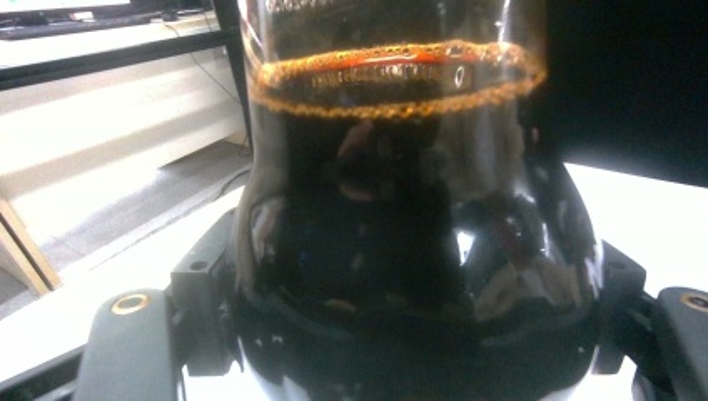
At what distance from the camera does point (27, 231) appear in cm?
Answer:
About 110.9 centimetres
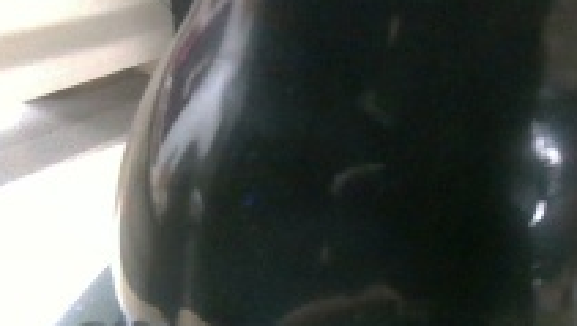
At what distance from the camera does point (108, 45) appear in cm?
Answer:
About 166.2 centimetres
